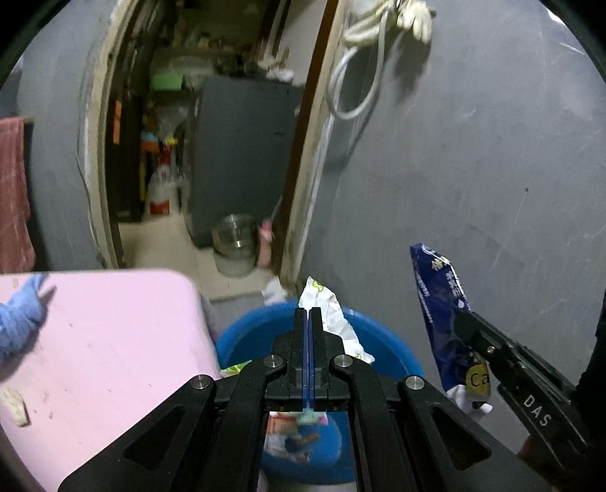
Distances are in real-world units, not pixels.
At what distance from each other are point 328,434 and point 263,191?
1.056 m

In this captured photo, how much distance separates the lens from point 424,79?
44.7cm

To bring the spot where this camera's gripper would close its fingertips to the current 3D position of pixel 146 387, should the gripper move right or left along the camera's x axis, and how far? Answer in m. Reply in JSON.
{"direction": "left", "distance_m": 0.119}

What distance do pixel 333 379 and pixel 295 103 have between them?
1186 millimetres

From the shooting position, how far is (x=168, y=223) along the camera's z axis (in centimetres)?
129.6

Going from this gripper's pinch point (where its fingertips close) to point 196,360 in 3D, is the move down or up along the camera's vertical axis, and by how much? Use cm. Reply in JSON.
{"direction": "down", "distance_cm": 5.2}

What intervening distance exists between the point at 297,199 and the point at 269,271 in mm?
412

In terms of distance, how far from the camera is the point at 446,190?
0.485 meters

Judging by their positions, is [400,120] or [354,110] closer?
[400,120]

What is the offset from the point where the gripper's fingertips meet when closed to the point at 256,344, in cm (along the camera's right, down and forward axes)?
(-7.0, 9.6, 18.9)

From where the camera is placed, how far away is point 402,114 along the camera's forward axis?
54.6 centimetres

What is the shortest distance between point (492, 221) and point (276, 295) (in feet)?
2.722

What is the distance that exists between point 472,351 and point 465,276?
43.2 centimetres

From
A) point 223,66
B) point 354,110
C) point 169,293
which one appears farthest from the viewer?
point 223,66

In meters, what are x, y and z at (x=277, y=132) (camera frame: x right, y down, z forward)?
(-0.128, -0.588, 1.001)

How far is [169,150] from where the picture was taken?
4.050ft

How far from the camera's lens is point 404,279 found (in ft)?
2.073

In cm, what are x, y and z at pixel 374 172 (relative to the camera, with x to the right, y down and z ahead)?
(22.5, -26.3, 68.5)

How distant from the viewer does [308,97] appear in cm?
69.4

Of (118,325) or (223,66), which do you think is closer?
(118,325)

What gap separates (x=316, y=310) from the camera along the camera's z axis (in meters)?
0.122

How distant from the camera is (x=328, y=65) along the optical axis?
576 millimetres

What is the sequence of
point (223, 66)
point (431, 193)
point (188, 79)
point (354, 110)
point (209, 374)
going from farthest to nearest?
point (188, 79)
point (223, 66)
point (354, 110)
point (431, 193)
point (209, 374)

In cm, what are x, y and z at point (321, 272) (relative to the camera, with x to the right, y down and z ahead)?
(7.6, 7.4, 100.4)

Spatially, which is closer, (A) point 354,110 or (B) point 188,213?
(A) point 354,110

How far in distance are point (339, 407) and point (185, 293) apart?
21.3 cm

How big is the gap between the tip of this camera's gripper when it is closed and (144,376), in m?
0.140
